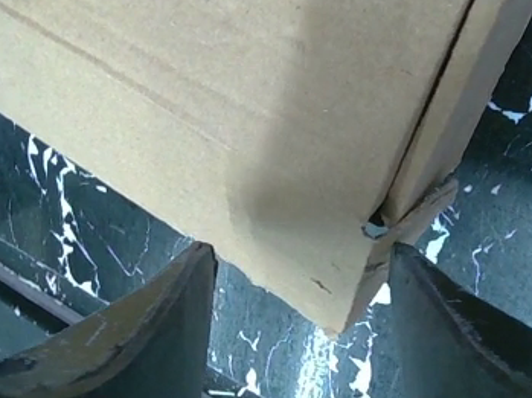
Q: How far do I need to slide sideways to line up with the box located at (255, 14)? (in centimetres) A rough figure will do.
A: 1 centimetre to the left
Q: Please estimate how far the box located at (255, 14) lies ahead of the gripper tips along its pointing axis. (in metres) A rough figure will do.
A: 0.03 metres
